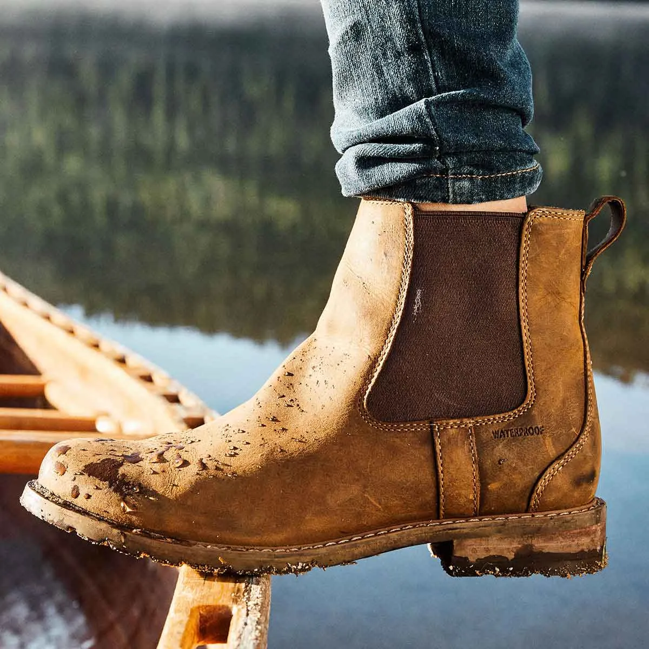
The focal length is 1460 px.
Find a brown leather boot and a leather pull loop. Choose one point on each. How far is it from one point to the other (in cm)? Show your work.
Brown leather boot: at (385, 419), depth ≈ 71.4 cm
Leather pull loop: at (610, 234), depth ≈ 73.1 cm
Difference in the image plane ≈ 14.6 cm
Depth difference = 73.1 - 71.4 = 1.7 cm
Distance = sqrt(difference in the image plane^2 + depth difference^2) = sqrt(14.6^2 + 1.7^2) = 14.7 cm
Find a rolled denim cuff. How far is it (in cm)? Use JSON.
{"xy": [441, 153], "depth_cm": 68.0}
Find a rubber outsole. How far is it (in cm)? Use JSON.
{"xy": [442, 535], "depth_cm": 72.1}
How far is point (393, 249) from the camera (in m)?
0.706
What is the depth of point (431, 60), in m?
0.678
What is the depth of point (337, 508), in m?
0.715
